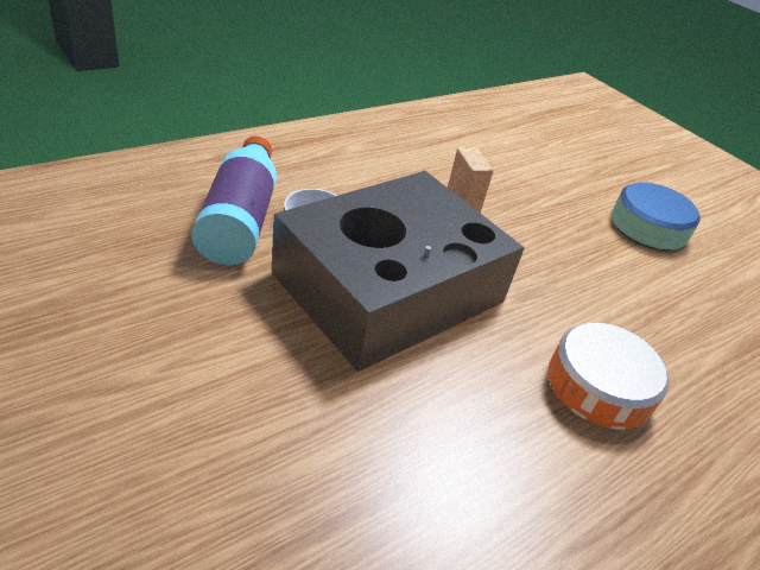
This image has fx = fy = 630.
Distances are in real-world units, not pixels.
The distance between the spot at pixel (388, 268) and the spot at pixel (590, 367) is 0.168 meters.
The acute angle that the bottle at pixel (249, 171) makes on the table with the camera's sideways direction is 88 degrees.
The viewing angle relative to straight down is 49 degrees.
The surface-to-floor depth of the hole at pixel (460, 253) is 0.007 meters.
